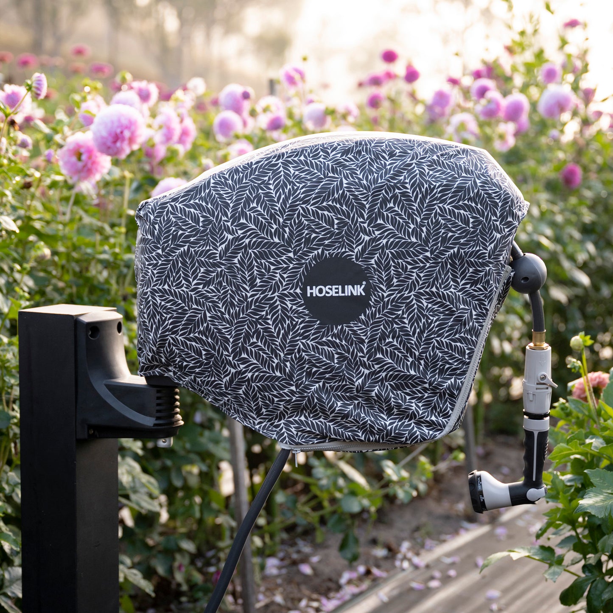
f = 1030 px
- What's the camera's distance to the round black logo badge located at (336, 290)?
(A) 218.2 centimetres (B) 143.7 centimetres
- (B) 143.7 centimetres
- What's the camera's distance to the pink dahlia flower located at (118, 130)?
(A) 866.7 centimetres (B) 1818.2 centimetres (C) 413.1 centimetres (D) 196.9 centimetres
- (D) 196.9 centimetres
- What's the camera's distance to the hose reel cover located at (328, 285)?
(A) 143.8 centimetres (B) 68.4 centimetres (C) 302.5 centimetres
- (A) 143.8 centimetres
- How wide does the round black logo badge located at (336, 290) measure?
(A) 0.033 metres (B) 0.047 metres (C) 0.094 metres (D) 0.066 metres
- (C) 0.094 metres
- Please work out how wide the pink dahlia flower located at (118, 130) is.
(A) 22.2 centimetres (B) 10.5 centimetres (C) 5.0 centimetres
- (B) 10.5 centimetres
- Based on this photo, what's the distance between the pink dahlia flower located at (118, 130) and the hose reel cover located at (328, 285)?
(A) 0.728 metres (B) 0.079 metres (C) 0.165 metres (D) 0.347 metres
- (A) 0.728 metres
